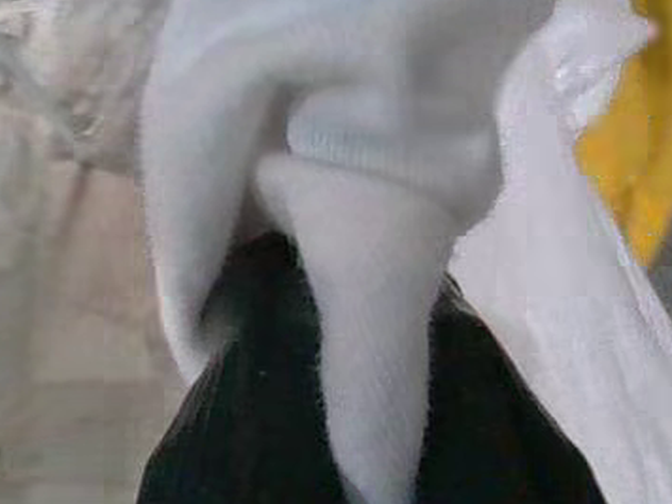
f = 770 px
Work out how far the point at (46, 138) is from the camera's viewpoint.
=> Somewhere near 46.9 in.
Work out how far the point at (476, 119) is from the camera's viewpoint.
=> Somewhere near 2.9 in.
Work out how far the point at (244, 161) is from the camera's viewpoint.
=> Somewhere near 3.0 in.
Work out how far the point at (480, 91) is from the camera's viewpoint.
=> Somewhere near 3.0 in.
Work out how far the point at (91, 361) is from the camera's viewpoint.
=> Somewhere near 36.3 in.
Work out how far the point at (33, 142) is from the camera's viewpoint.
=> Somewhere near 47.0 in.
